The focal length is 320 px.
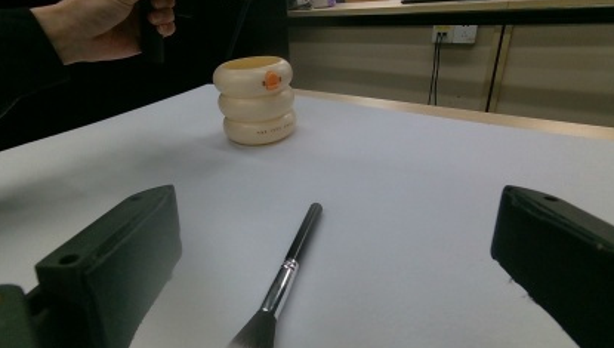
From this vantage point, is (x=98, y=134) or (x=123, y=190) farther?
(x=98, y=134)

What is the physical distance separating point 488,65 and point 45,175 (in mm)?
1505

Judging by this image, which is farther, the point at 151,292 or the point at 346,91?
the point at 346,91

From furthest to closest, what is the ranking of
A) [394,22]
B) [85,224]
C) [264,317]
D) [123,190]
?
[394,22]
[123,190]
[85,224]
[264,317]

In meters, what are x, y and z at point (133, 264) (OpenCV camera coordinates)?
(-0.036, 0.019, 0.066)

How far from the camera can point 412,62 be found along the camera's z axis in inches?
58.31

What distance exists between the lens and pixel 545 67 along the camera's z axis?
1240 millimetres

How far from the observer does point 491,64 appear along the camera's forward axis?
4.349ft

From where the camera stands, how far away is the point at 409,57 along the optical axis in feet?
4.850

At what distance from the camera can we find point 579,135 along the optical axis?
411 millimetres

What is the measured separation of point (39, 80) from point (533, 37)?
1.507 metres

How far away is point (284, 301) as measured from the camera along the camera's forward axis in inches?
8.33

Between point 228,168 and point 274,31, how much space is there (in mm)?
1204

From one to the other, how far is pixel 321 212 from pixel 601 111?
4.789ft

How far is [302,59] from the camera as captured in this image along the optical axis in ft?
5.903

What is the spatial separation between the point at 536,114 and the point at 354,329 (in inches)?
59.26

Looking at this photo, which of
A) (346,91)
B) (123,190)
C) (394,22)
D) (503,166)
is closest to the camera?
(503,166)

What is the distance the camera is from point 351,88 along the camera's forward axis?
5.617ft

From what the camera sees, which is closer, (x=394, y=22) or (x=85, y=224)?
(x=85, y=224)

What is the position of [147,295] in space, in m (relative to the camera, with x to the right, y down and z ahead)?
(-0.036, 0.027, 0.071)

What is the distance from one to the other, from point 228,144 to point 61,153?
0.249 metres

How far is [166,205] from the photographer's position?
0.259 feet

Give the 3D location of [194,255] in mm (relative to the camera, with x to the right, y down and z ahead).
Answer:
(-90, 65, 256)
